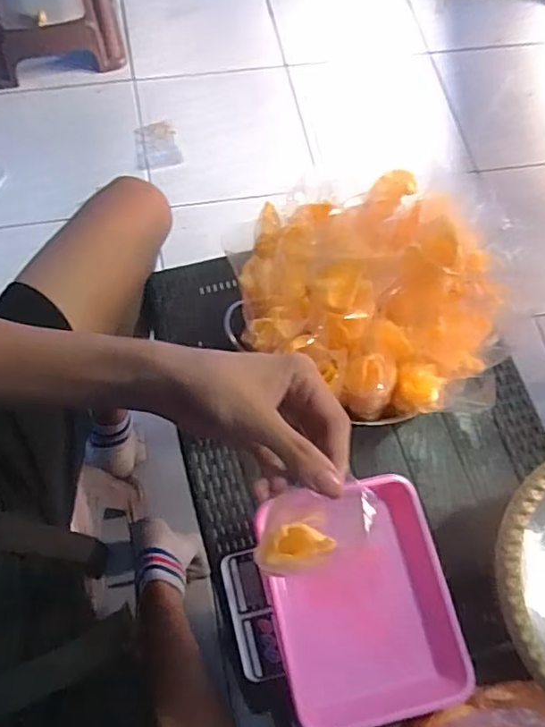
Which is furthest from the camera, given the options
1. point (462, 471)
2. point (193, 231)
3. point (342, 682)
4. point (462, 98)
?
point (462, 98)

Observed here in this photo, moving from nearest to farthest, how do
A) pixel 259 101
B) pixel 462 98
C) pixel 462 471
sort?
pixel 462 471 < pixel 259 101 < pixel 462 98

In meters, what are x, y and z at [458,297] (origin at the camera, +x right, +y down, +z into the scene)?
(0.207, -0.075, 0.669)

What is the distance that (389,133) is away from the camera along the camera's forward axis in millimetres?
1698

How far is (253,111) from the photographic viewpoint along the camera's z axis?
5.028 ft

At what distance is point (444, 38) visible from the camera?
187.9cm

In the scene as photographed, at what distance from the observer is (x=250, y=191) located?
1.466 m

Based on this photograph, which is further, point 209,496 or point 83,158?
point 83,158

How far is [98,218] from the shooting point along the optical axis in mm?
678

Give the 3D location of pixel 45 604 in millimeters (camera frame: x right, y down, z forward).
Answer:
(-209, 218, 507)

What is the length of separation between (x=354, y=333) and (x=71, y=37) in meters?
1.307

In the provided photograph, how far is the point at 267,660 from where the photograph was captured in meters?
0.618

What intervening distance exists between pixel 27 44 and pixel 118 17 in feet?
0.962

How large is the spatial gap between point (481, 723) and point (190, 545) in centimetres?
59.3

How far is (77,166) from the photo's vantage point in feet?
4.614

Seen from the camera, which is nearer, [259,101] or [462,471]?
[462,471]

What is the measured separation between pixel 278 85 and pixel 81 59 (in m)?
0.530

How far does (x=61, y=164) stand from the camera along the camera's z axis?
4.628ft

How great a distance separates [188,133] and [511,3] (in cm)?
111.5

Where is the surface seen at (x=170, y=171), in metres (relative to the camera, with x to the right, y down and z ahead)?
(-0.261, -0.481, 1.420)

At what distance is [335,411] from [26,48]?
1537 millimetres

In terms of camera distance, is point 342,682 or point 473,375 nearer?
point 342,682

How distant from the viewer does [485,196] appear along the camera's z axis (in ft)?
5.284
